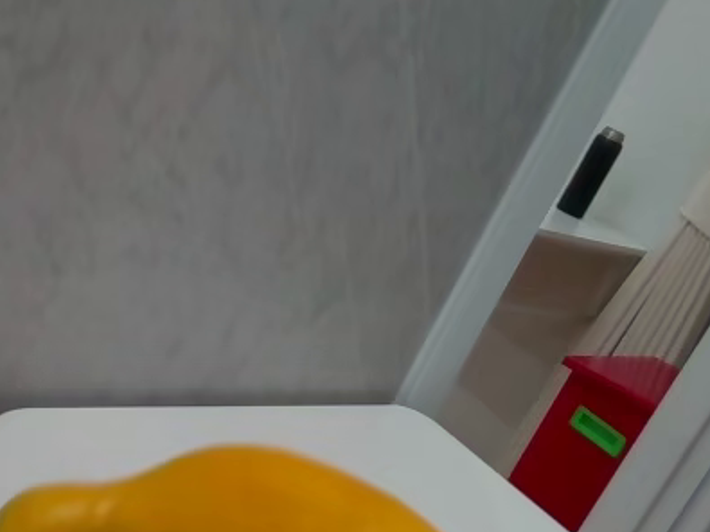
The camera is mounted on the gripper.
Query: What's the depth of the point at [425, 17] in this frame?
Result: 603 millimeters.
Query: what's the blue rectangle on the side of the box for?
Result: the rectangle on the box is green, not blue, and it's not clear what it's for.
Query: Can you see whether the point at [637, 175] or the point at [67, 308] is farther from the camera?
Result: The point at [637, 175].
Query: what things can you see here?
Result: red box, black cylinder, white surface, yellow-orange object, grey wall
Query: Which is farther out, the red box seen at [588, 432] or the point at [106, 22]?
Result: The red box seen at [588, 432].
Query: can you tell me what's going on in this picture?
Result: a blurry yellow-orange object sits close to the camera in front of a white surface and a grey wall, with a red box and a black cylinder on a shelf off to the right.
